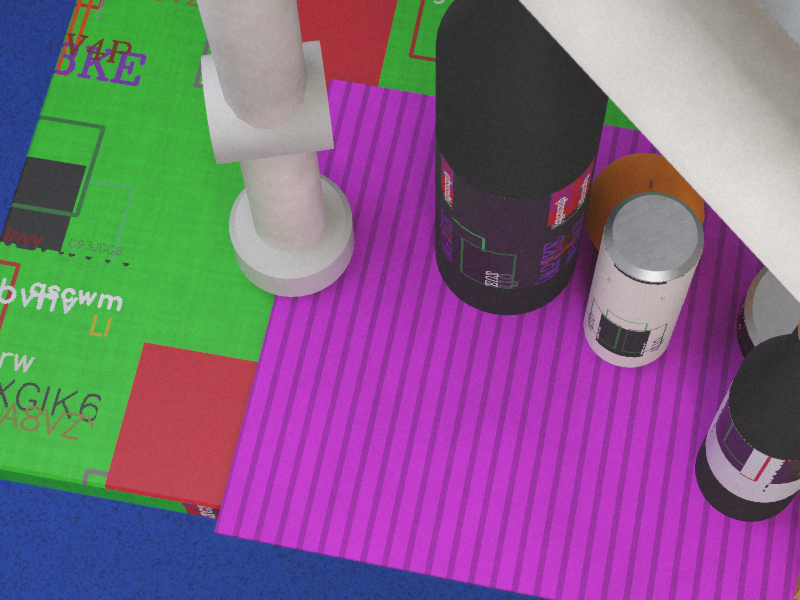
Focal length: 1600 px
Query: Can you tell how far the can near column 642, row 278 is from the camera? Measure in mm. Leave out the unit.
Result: 837
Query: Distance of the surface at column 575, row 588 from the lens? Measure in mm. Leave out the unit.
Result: 904
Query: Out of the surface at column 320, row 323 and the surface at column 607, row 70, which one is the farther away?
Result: surface at column 320, row 323
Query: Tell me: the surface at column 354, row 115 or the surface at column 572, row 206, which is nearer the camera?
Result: surface at column 572, row 206
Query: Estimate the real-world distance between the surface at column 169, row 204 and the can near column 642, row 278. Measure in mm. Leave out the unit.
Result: 327
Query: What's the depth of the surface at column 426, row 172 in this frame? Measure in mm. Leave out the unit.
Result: 1012
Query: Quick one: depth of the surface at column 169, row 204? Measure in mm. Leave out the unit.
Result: 1009
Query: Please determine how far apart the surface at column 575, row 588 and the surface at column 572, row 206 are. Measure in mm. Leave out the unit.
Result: 218
